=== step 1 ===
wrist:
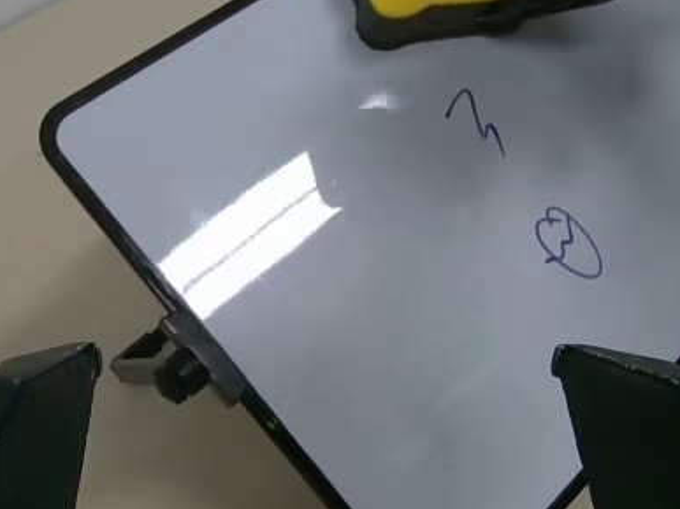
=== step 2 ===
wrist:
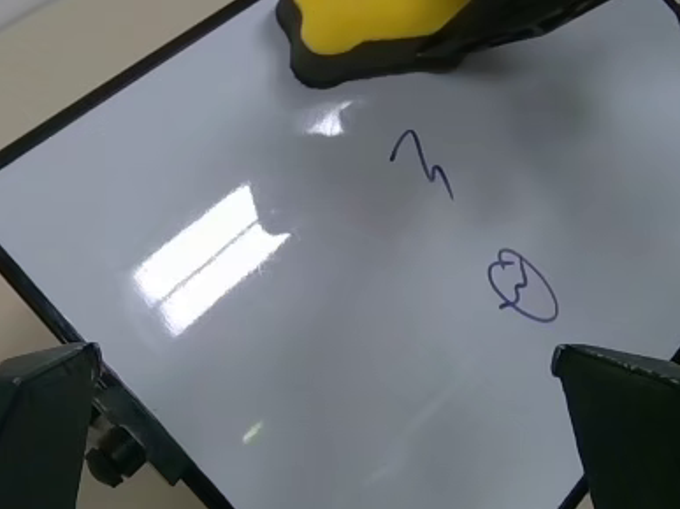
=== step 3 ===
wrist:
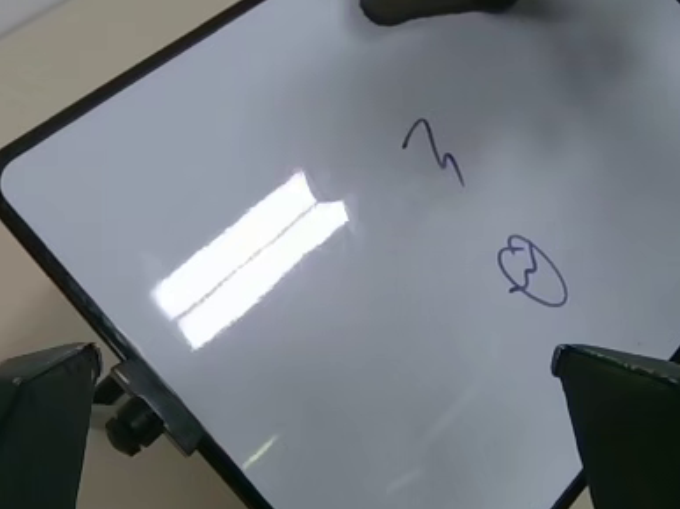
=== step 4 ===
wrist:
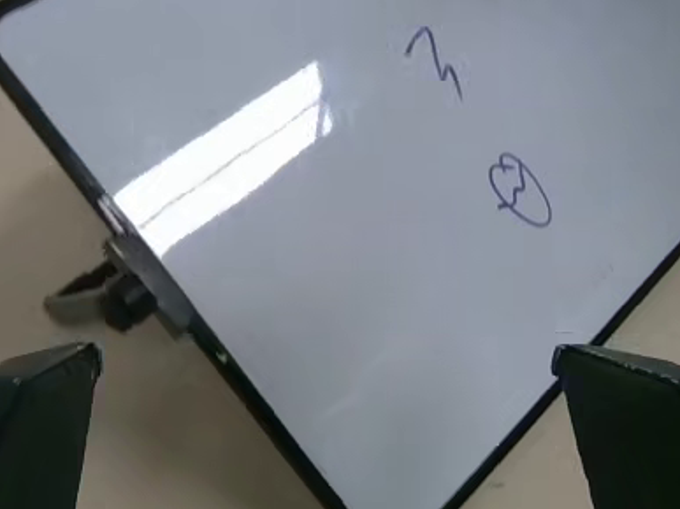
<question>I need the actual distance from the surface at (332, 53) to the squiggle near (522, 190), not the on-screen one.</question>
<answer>3.2 inches</answer>
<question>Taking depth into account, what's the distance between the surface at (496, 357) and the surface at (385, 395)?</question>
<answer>1.7 inches</answer>
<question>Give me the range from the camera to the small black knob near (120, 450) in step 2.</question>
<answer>6.9 inches</answer>
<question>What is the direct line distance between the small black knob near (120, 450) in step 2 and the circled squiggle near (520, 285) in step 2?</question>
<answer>5.6 inches</answer>
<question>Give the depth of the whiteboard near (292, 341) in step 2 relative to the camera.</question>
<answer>8.1 inches</answer>
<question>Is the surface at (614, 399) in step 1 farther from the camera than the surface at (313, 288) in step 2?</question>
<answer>nope</answer>
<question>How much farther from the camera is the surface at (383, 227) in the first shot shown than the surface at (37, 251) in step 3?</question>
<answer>1.6 inches</answer>
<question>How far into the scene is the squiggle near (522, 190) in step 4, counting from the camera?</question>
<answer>10.0 inches</answer>
